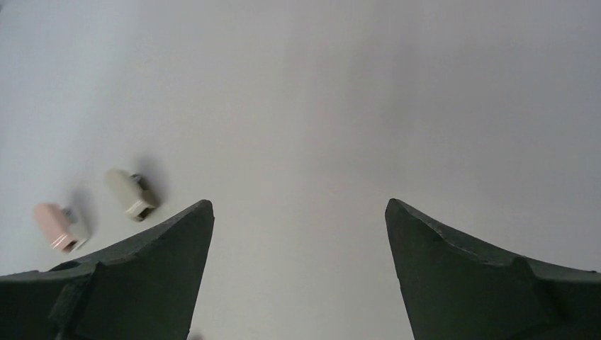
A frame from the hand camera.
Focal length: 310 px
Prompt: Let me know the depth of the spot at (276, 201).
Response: From where the picture was taken, the spot at (276, 201) is about 32.1 cm away.

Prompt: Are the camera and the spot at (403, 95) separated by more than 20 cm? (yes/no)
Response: Yes

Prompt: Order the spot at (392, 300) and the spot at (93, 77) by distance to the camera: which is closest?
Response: Of the spot at (392, 300) and the spot at (93, 77), the camera is closer to the spot at (392, 300).

